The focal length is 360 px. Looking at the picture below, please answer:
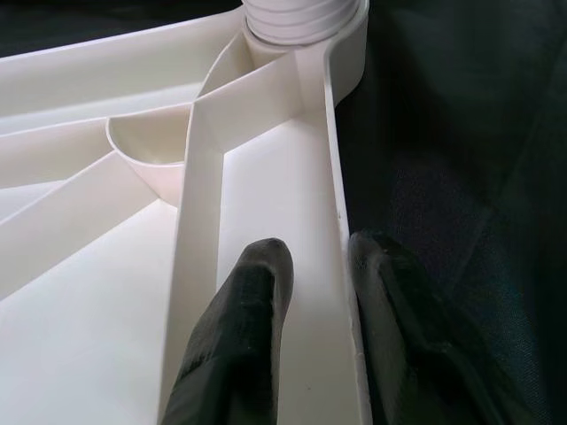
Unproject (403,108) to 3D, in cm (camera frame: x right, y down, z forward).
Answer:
(5.5, -4.9, 16.6)

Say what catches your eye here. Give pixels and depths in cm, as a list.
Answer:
- corner socket [301, 18]: 14.3 cm

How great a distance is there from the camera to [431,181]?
14.4cm

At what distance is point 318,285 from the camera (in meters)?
0.123

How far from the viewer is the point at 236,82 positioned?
15.2cm

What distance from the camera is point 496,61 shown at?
0.168m

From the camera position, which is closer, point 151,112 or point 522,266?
point 522,266

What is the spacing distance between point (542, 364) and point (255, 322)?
9.5cm

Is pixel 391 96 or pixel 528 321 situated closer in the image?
pixel 528 321

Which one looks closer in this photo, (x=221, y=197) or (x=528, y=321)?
(x=528, y=321)

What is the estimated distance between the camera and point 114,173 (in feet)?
0.486

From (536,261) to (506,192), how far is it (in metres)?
0.028

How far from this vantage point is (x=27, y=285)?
176 mm

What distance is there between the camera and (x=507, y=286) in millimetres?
118

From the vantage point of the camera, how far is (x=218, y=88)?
0.156 meters

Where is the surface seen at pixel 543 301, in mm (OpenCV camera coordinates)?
(83, 28, 114)

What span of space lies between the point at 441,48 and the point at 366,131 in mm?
63
